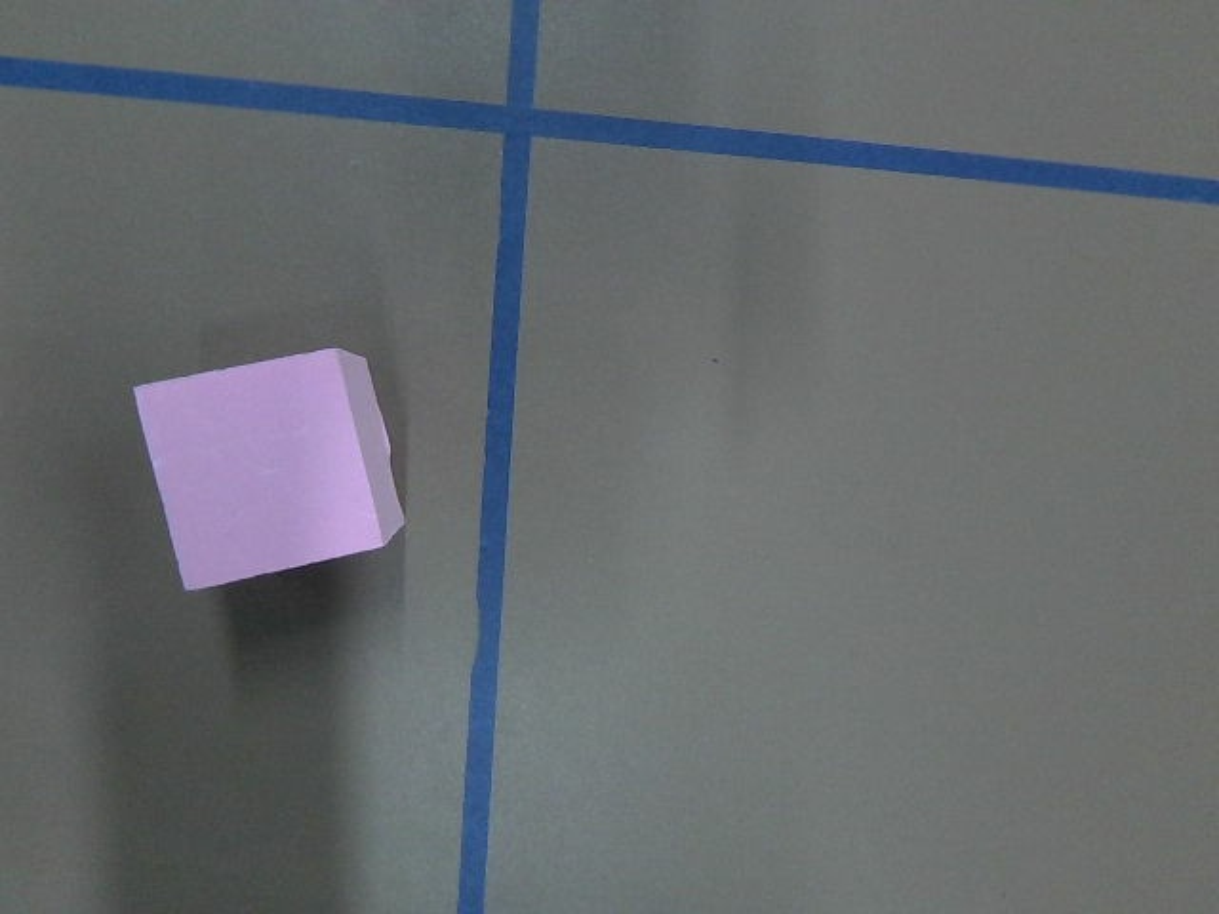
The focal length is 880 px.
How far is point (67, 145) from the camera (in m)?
0.31
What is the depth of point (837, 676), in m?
0.36
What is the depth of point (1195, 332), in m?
0.37
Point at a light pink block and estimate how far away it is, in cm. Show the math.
Pixel: (265, 469)
Opposite edges: (249, 364), (295, 568)
Size in pixels = sqrt((295 - 249)^2 + (568 - 364)^2) = 209 px
Physical size ≈ 6.3 cm
Distance = focal length * physical size / size in pixels = 880 * 6.3 / 209 = 26.5 cm
